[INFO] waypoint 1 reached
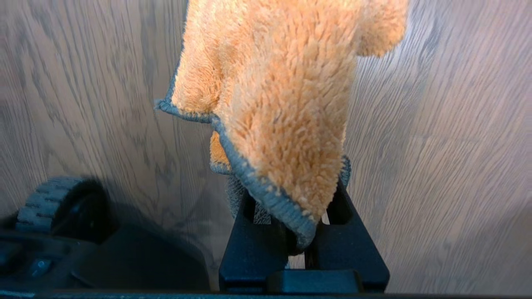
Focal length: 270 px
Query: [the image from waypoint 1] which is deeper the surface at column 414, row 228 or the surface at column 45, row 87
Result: The surface at column 414, row 228
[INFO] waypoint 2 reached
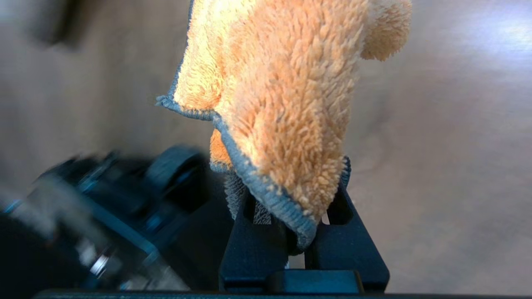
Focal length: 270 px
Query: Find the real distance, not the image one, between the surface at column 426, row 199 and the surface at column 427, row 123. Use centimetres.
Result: 12 cm
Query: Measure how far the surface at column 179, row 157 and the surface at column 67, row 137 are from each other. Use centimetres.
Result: 50 cm
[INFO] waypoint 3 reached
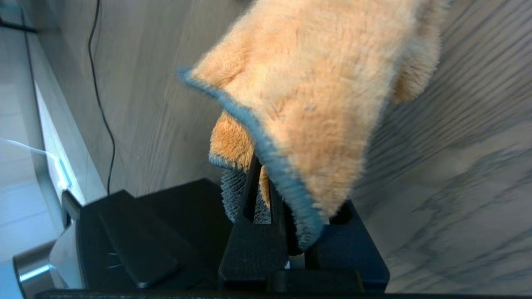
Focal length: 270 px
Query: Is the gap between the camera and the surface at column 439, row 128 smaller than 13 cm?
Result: No
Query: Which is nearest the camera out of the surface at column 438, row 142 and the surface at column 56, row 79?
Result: The surface at column 438, row 142
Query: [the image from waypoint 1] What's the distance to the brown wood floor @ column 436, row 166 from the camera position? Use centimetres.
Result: 44 cm
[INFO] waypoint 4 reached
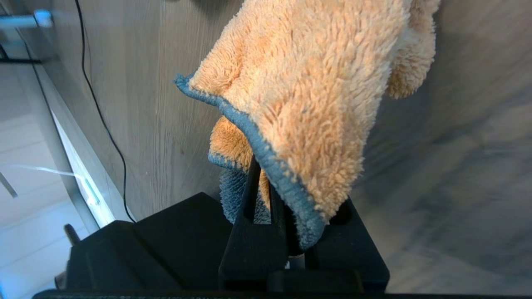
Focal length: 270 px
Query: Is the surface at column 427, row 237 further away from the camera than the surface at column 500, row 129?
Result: Yes
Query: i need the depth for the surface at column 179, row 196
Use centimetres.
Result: 62 cm
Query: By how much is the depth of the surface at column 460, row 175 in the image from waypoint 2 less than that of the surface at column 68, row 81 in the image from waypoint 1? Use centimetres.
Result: 6 cm
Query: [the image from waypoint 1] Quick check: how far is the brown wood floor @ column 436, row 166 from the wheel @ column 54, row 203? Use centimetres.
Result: 61 cm
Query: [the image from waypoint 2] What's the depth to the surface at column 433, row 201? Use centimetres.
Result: 40 cm
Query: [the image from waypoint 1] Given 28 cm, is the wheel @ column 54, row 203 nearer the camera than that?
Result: No
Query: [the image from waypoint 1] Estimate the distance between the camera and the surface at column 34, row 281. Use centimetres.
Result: 30 cm
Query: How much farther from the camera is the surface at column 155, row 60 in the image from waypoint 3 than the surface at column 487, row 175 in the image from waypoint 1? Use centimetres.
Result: 7 cm
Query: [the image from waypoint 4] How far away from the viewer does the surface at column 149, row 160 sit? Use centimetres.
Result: 68 cm
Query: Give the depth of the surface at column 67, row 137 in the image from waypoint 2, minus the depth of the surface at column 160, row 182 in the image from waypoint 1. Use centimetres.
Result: 30 cm
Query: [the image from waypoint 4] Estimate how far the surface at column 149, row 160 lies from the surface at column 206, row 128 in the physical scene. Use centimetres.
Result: 34 cm
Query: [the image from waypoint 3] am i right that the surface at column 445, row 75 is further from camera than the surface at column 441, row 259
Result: No
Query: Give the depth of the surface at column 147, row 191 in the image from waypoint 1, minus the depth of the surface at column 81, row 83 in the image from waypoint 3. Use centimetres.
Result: -46 cm
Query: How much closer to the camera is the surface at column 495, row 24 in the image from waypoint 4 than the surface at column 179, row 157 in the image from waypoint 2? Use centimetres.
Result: 38 cm
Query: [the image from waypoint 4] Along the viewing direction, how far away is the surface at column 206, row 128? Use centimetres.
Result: 41 cm
